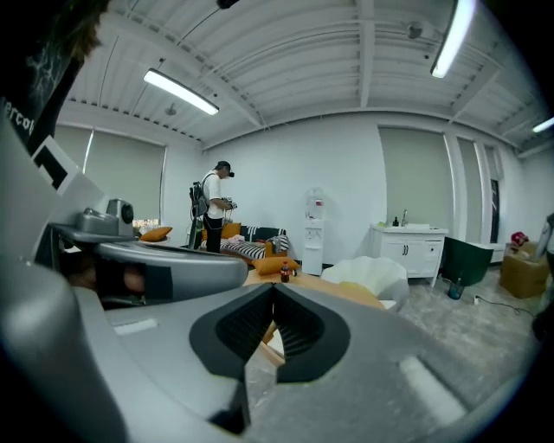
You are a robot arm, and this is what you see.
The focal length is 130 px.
in the picture how much farther away pixel (358,197) is than the bottle at pixel (283,272)
(Unit: cm) Answer in JSON.
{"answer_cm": 93}
which of pixel (347,175) and pixel (213,283) does the camera see from farther away
Answer in JSON.
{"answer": "pixel (347,175)"}
For this image, is the camera closer to pixel (276,190) or not, when compared with pixel (369,284)? Answer in JSON.
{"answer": false}
I'm wondering how far pixel (347,175) is from the bottle at pixel (283,272). (Unit: cm) Answer in JSON.
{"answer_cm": 180}
